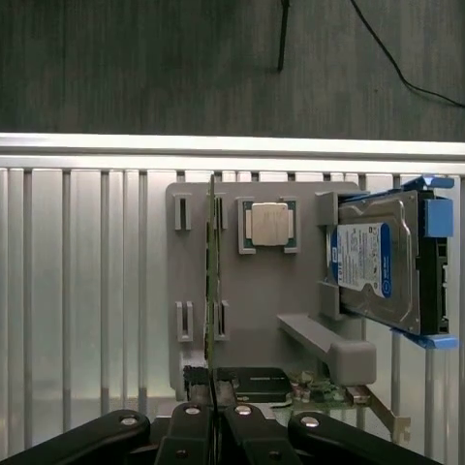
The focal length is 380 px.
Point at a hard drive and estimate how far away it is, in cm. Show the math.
Position in the image: (387, 241)
Opposite edges: (389, 191), (389, 325)
Size in pixels = 325 - 191 = 134 px
Real size: about 10.4 cm
Distance = focal length * real size / size in pixels = 380 * 10.4 / 134 = 29.5 cm
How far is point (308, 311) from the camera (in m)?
0.407
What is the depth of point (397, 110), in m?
1.309
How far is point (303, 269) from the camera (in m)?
0.407
